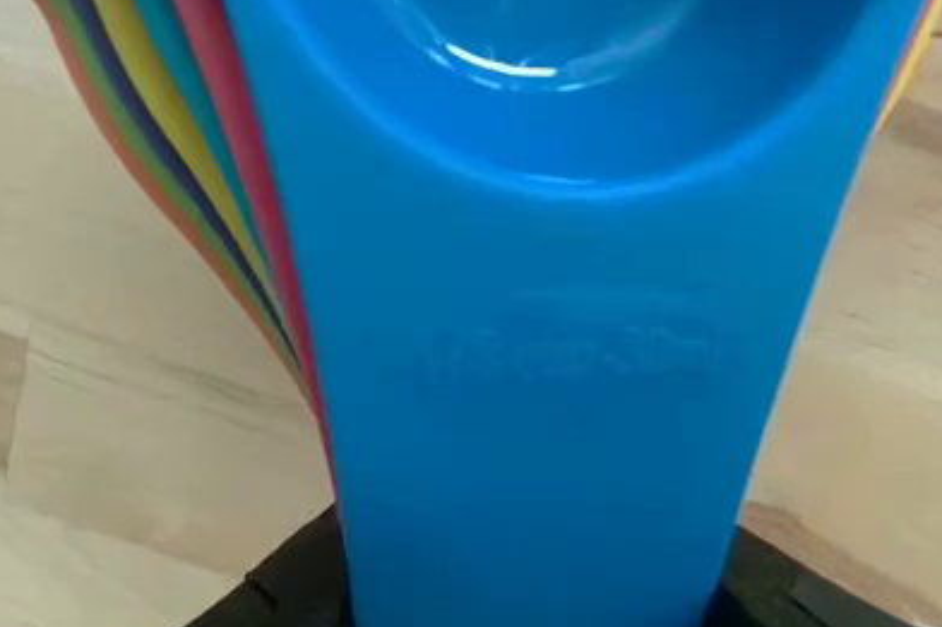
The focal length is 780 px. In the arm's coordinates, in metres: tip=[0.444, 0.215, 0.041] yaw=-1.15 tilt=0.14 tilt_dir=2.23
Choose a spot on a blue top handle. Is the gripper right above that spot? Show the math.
Blue top handle: at (534, 546)
Spot straight below the gripper: (504, 509)
Gap right in the picture ≈ 0.004 m
Gap up in the picture ≈ 0.017 m (as if seen from straight overhead; perspective puts the point's pixel below the landing spot)
Picture right, in the arm's axes = (cos(yaw), sin(yaw)) = (cos(-1.15), sin(-1.15)) = (0.408, -0.913)
Picture up, in the arm's axes = (-sin(yaw), cos(yaw)) = (0.913, 0.408)
Move = gap right × picture right + gap up × picture up = 0.004 × (0.408, -0.913) + 0.017 × (0.913, 0.408) = (0.017, 0.003) m
Goal = tip + move = (0.444, 0.215) + (0.017, 0.003) = (0.461, 0.218) m
Length of the move = √(0.017² + 0.003²) = 0.017 m
Lined up (within 0.02 m)? 0.017 < 0.02, so yes
